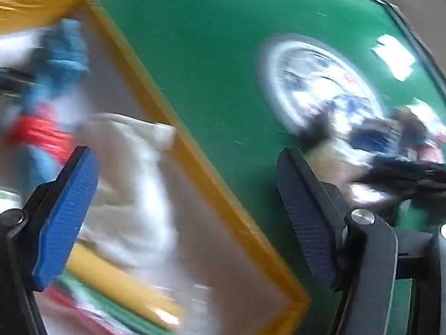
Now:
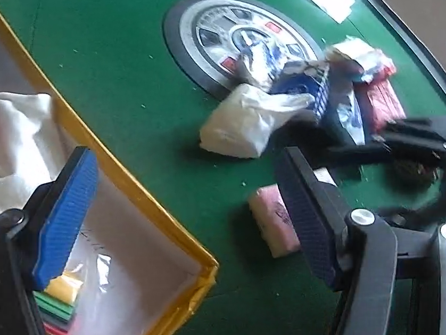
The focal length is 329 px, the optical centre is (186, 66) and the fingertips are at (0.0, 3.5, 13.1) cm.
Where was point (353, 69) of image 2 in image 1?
[420, 131]
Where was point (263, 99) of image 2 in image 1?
[350, 154]
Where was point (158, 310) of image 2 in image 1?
out of view
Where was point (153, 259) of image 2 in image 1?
[242, 290]
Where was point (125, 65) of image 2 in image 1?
[220, 98]
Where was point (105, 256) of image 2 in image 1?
[201, 285]
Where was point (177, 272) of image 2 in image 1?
[263, 303]
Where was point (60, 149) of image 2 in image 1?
[171, 180]
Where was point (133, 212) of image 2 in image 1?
[230, 244]
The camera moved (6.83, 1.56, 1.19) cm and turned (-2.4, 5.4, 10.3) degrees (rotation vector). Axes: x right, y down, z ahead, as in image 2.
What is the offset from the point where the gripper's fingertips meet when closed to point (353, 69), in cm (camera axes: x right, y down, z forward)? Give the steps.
In image 1: (420, 131)
Lens distortion: too large to triangulate
Estimated depth ≈ 30.6 cm
Right of the camera ≈ 17.1 cm
Down from the camera ≈ 0.3 cm
From the fingertips = (right, down, depth) - fingertips = (17.1, 0.3, 30.6) - (0.0, 3.5, 13.1) = (17.1, -3.2, 17.5) cm
Between the fingers? no
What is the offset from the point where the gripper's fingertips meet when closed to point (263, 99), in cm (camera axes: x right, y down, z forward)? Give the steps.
In image 1: (350, 154)
Lens distortion: too large to triangulate
Estimated depth ≈ 26.6 cm
Right of the camera ≈ 6.4 cm
Down from the camera ≈ 2.8 cm
From the fingertips = (right, down, depth) - fingertips = (6.4, 2.8, 26.6) - (0.0, 3.5, 13.1) = (6.4, -0.7, 13.5) cm
Between the fingers? no
